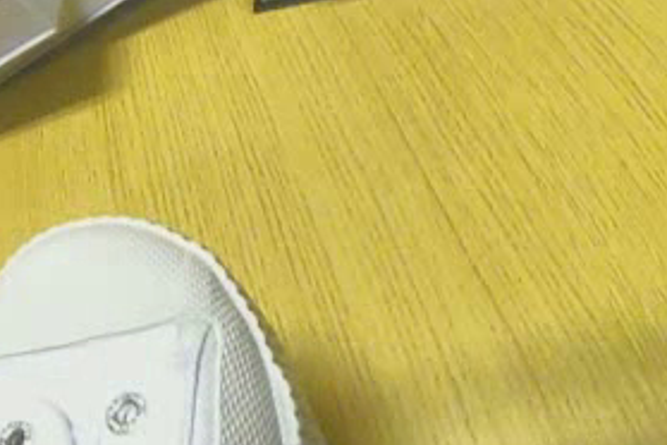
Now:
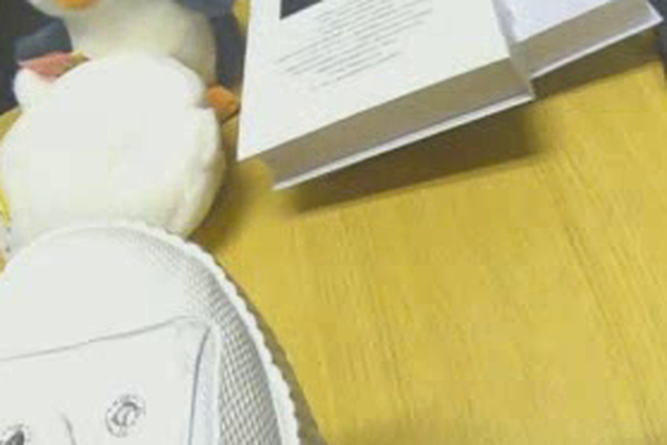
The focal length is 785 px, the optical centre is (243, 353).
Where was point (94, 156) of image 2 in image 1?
out of view
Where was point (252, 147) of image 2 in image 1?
out of view
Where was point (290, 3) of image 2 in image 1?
out of view
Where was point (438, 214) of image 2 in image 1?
out of view
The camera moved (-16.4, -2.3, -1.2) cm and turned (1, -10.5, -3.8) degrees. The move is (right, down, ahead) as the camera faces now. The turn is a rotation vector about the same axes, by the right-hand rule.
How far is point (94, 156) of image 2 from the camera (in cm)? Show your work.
In image 1: out of view, so can't triangulate
Depth by eye ≈ 46.2 cm
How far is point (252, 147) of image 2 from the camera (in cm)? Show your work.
In image 1: out of view, so can't triangulate
Depth by eye ≈ 43.3 cm
